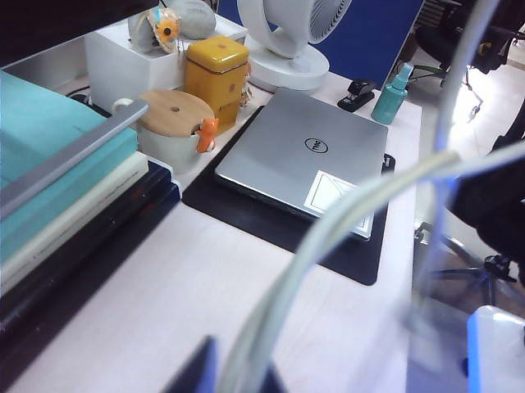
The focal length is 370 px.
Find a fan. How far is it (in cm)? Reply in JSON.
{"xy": [283, 60], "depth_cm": 76.5}
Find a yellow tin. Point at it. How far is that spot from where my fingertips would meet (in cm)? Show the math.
Where the fingertips would meet: pixel (233, 346), depth ~ 9.5 cm
Yellow tin: pixel (217, 59), depth ~ 50.8 cm
Ahead = object depth - fingertip depth = 50.8 - 9.5 = 41.3 cm
Right of the fingertips ~ -6.1 cm
Down from the fingertips ~ -22.6 cm
Distance = sqrt(ahead**2 + right**2 + down**2) = sqrt(41.3**2 + (-6.1)**2 + (-22.6)**2) = 47.5 cm
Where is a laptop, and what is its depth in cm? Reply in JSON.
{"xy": [305, 151], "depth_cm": 58.9}
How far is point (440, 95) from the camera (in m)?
3.022
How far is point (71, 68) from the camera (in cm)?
60.2
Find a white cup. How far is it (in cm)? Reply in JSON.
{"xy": [177, 151], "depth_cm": 47.7}
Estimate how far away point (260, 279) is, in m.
0.424
